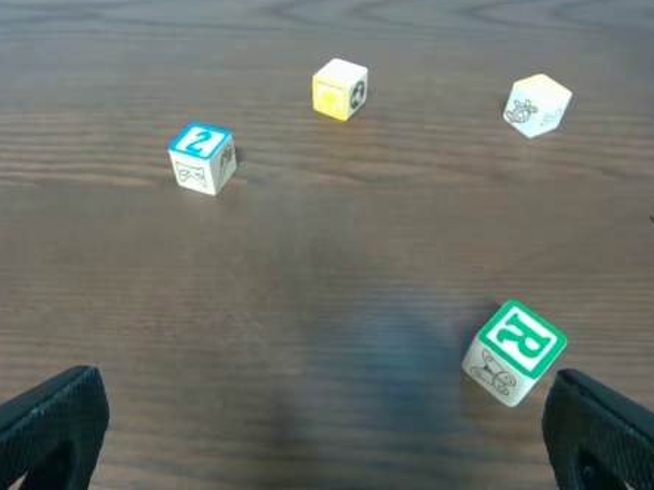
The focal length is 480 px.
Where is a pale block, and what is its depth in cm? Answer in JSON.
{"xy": [201, 148], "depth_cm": 28.7}
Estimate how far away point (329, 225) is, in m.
0.290
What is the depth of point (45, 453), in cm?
7.6
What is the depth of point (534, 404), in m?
0.219
